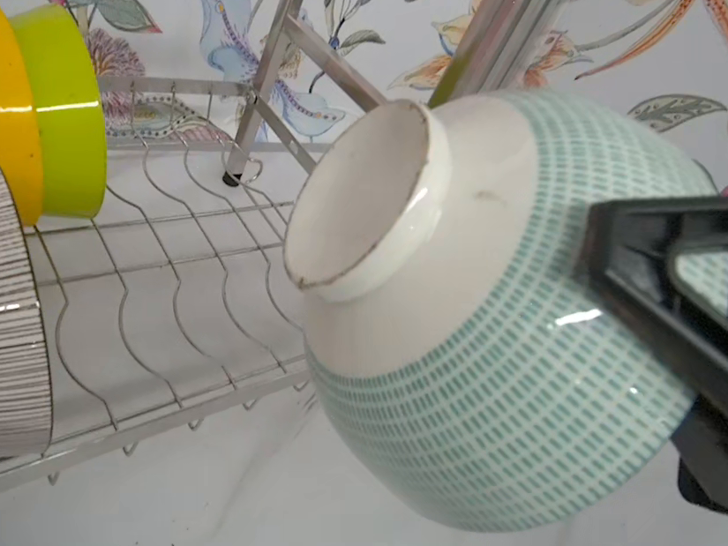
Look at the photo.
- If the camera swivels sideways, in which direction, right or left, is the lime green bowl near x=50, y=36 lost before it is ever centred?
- Right
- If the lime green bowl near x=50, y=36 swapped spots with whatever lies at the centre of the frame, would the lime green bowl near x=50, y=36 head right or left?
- Right
